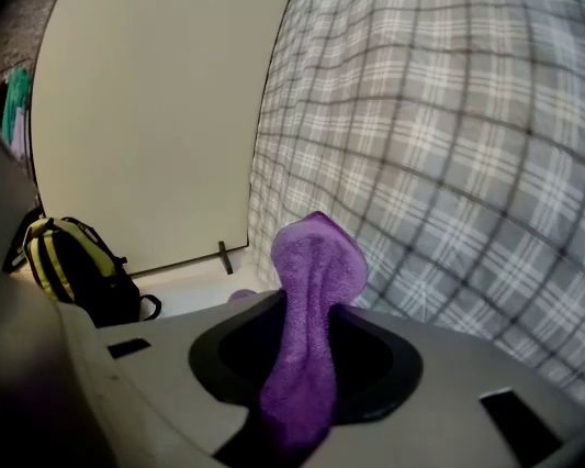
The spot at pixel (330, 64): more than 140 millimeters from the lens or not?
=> yep
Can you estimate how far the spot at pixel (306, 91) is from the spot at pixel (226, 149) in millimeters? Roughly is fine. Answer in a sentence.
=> A string stretched from the spot at pixel (226, 149) to the spot at pixel (306, 91) would measure 428 millimeters.
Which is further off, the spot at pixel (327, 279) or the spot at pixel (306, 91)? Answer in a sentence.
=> Of the two, the spot at pixel (327, 279) and the spot at pixel (306, 91), the farther is the spot at pixel (306, 91).
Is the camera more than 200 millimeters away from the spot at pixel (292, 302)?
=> nope
